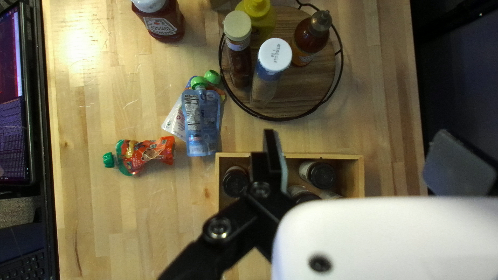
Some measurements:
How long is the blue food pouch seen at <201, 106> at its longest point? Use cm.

15.3

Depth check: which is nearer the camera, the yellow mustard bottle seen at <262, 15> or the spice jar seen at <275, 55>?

spice jar

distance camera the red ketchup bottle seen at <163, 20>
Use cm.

46.2

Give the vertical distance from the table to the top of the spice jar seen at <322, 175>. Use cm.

11.9

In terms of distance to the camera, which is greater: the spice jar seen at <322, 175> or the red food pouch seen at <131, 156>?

red food pouch

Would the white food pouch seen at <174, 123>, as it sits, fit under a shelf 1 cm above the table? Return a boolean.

False

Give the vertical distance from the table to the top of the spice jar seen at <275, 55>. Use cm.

23.2

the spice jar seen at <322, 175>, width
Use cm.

4.1

